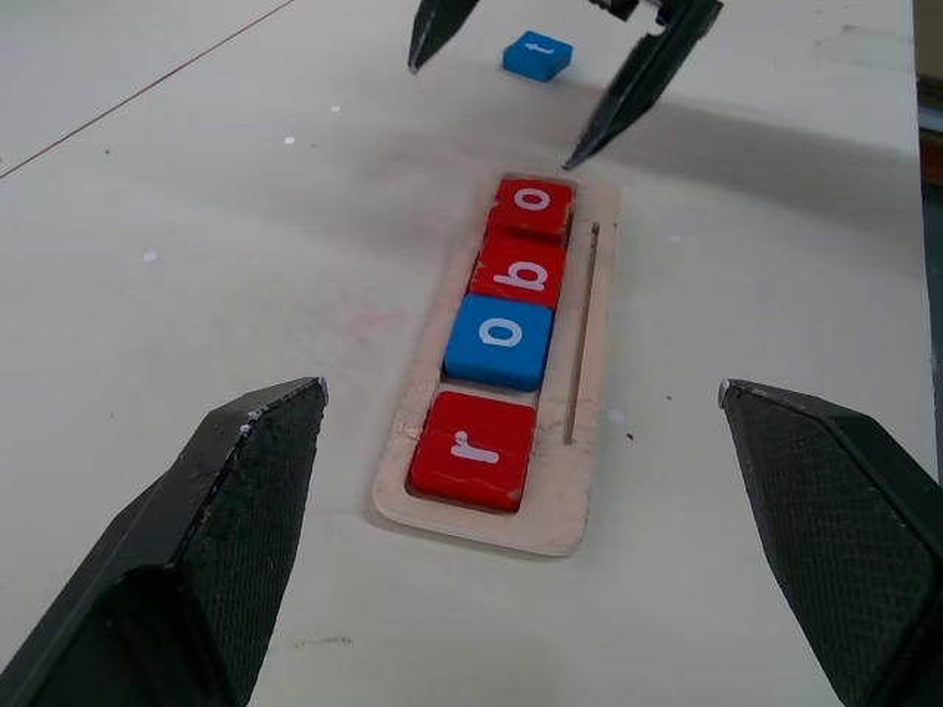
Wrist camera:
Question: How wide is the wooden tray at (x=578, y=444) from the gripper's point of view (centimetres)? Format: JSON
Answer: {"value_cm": 6.0}

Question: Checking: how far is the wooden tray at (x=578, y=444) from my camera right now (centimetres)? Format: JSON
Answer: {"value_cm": 16.6}

